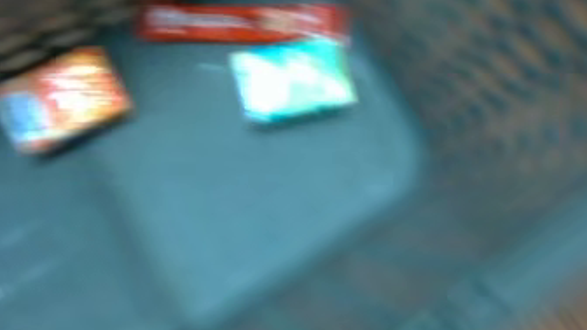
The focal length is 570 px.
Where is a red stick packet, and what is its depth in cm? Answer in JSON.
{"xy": [170, 23], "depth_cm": 42.6}
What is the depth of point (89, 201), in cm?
41.1
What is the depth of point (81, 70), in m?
0.398
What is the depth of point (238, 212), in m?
0.428
